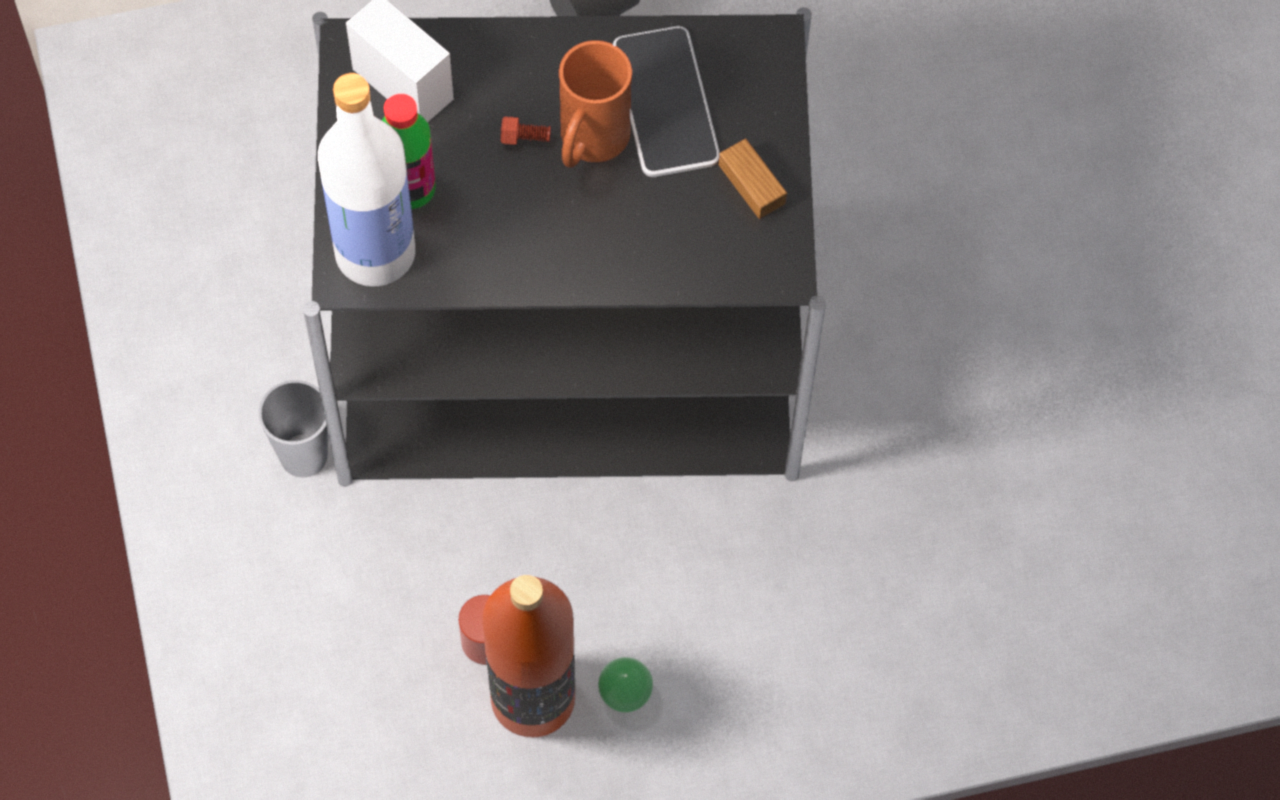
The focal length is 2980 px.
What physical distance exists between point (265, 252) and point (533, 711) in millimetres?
642

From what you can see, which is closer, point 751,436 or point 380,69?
point 380,69

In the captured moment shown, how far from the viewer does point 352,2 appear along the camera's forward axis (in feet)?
11.23

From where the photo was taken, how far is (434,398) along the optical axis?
117.68 inches

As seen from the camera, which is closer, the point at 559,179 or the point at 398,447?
the point at 559,179

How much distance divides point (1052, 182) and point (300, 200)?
33.08 inches

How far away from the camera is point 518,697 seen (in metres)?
2.95

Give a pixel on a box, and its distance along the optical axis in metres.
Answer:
(400, 57), 2.812 metres

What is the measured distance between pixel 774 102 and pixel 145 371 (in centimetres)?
78.6

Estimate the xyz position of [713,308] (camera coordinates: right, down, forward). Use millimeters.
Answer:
(75, -93, 3032)

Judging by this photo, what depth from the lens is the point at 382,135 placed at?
262.1 cm

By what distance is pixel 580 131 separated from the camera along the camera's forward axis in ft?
9.25

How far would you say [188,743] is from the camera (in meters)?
3.05

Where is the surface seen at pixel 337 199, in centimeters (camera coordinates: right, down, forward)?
(-27.1, -18.0, 266.8)

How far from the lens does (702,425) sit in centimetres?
320.1

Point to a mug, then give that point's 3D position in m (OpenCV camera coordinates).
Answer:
[594, 102], at (-0.042, -0.276, 2.766)

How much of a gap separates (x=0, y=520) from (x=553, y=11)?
1066mm

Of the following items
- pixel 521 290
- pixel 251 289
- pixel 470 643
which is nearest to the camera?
pixel 521 290

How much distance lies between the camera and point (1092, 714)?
3.08 meters
